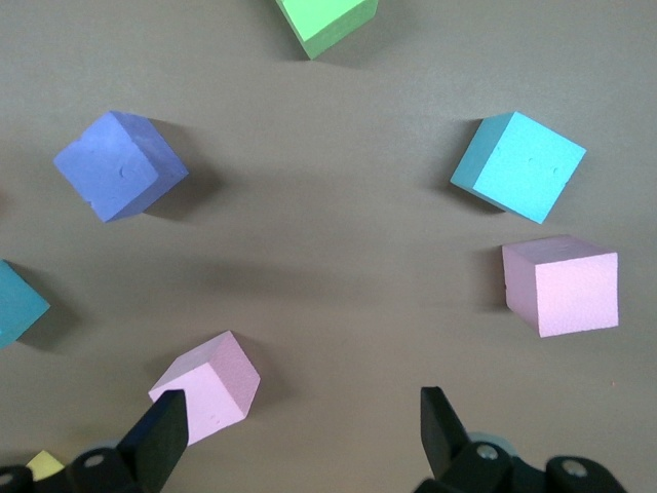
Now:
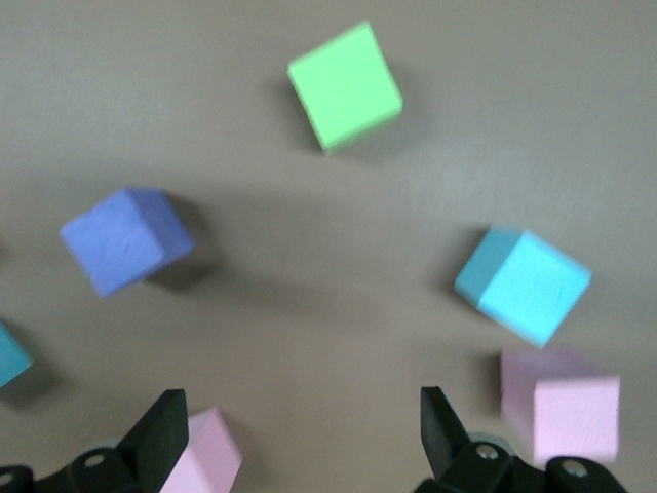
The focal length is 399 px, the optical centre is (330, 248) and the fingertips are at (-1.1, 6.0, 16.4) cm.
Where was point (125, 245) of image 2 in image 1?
[119, 169]
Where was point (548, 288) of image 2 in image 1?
[542, 166]
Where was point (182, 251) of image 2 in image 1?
[177, 175]
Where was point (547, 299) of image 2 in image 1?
[542, 176]
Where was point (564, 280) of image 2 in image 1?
[557, 157]
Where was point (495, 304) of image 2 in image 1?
[490, 186]
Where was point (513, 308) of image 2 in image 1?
[509, 188]
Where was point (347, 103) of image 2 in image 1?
out of view
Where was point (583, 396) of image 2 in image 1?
[582, 272]
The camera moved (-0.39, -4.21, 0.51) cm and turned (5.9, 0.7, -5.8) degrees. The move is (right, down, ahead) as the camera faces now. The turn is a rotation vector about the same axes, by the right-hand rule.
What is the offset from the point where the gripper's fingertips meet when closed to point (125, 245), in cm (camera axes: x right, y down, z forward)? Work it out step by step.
Same point in image 1: (119, 169)
Lens distortion: small
With the camera's turn undone = (119, 169) rotated by (-5.9, -0.7, 5.8) degrees = (123, 190)
Disparity in y = 190 − 245 = -55 px
Pixels from centre = 190 − 248 = -58 px
Depth = (focal length × move down − pixels from centre × move ahead) ÷ disparity = (399 × (-4.21) − (-58) × 0.51) ÷ (-55) = (-1679.79 − (-29.58)) ÷ (-55) = -1650.21 ÷ (-55) = 30.0 cm
Right of the camera ≈ -15.6 cm
Down from the camera ≈ -0.2 cm
Offset = (right, down, depth) − fingertips = (-15.6, -0.2, 30.0) − (-1.1, 6.0, 16.4) = (-14.5, -6.2, 13.6) cm
Would closing now pinch that exact spot? no
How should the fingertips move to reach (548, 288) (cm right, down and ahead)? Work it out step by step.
Same point in image 1: (542, 166)
Lens distortion: small
With the camera's turn undone = (542, 166) rotated by (-5.9, -0.7, 5.8) degrees = (538, 229)
Disparity in y = 229 − 288 = -59 px
Pixels from centre = 229 − 248 = -19 px
Depth = (focal length × move down − pixels from centre × move ahead) ÷ disparity = (399 × (-4.21) − (-19) × 0.51) ÷ (-59) = (-1679.79 − (-9.69)) ÷ (-59) = -1670.1 ÷ (-59) = 28.3 cm
Right of the camera ≈ 15.6 cm
Down from the camera ≈ 2.9 cm
Offset = (right, down, depth) − fingertips = (15.6, 2.9, 28.3) − (-1.1, 6.0, 16.4) = (16.7, -3.1, 11.9) cm
Would closing now pinch that exact spot? no
